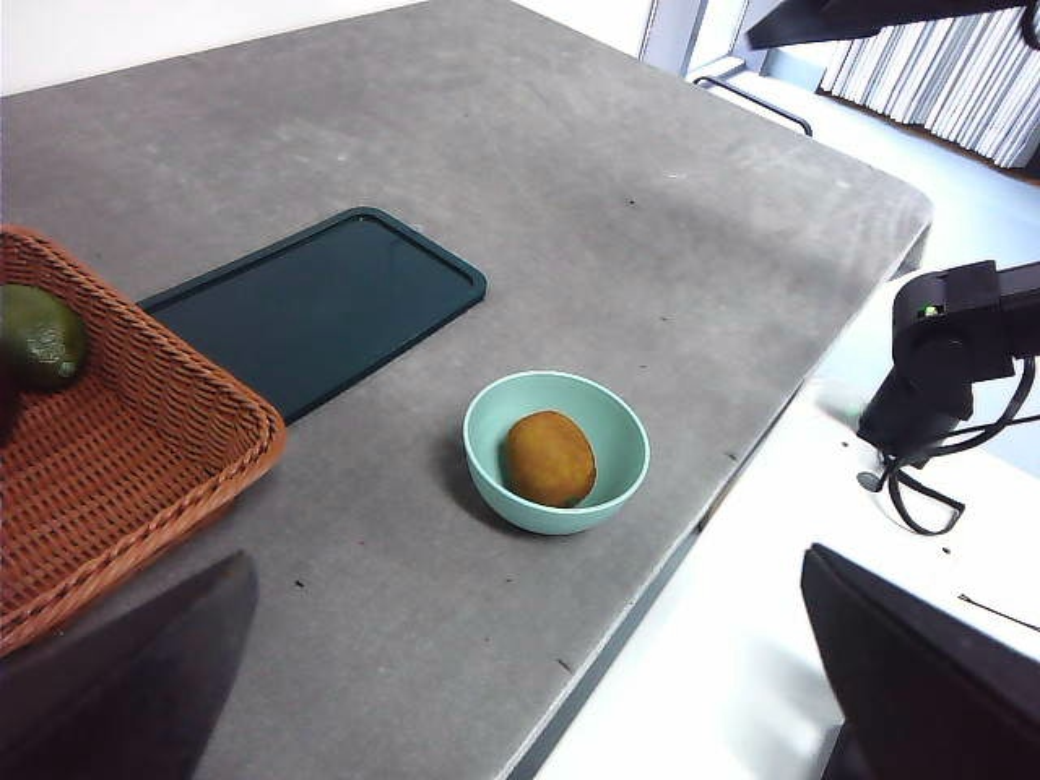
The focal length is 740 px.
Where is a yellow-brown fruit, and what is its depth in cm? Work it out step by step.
Position in the image: (550, 459)
Edge pixels: (504, 459), (593, 459)
Apparent size = 593 - 504 = 89 px
Real size ≈ 5.8 cm
Distance = focal length · real size / apparent size = 740 · 5.8 / 89 = 48.2 cm
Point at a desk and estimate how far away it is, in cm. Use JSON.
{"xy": [650, 212], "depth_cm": 79.3}
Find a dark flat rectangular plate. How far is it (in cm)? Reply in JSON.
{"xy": [311, 301], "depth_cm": 59.6}
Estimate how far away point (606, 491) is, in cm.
47.9
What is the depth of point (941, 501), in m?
0.550
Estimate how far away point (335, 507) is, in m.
0.466
